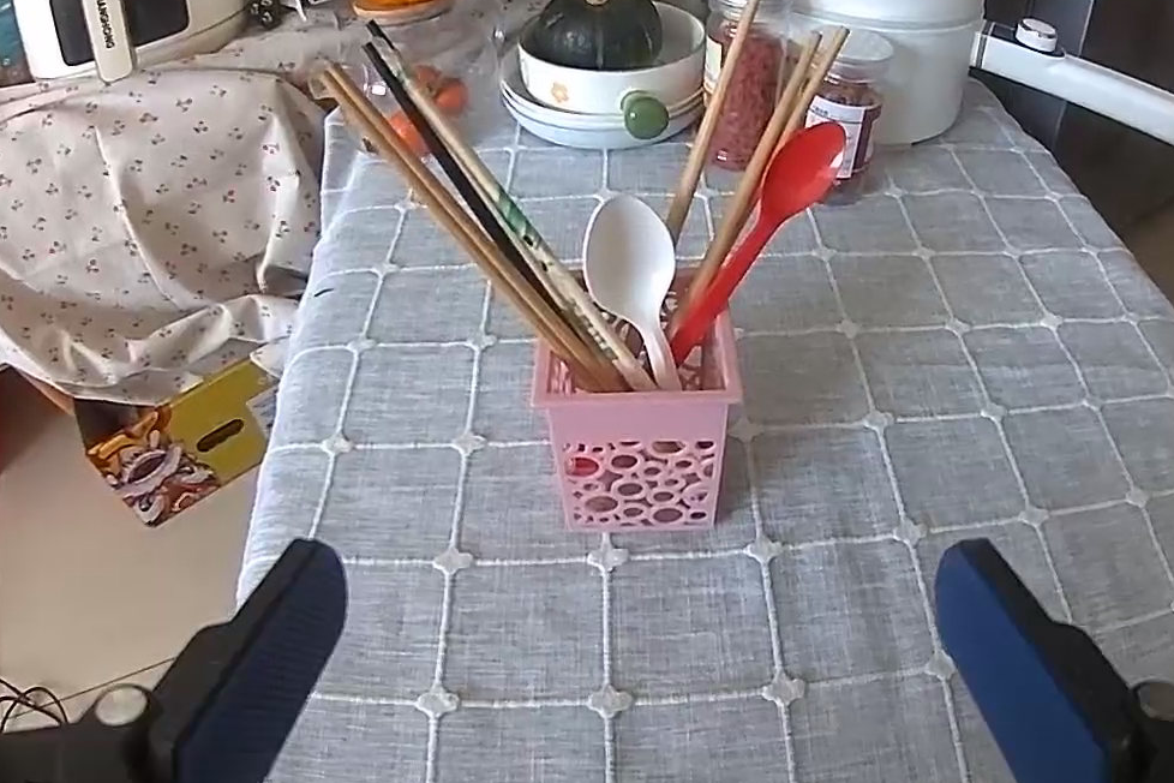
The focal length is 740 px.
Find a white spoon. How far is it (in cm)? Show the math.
Pixel: (632, 274)
Edges: (587, 289), (670, 290)
Size in pixels = √((670 − 587)² + (290 − 289)²) = 83 px
True size ≈ 3.3 cm
Depth = focal length × true size / size in pixels = 740 × 3.3 / 83 = 29.4 cm
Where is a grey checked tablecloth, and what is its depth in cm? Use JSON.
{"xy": [791, 742], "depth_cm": 26.1}
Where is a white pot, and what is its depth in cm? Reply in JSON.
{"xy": [863, 16], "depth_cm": 47.2}
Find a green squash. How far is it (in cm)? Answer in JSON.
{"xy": [605, 52], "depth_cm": 52.2}
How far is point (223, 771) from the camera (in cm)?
6.5
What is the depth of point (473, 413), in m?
0.39
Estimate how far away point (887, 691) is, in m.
0.27
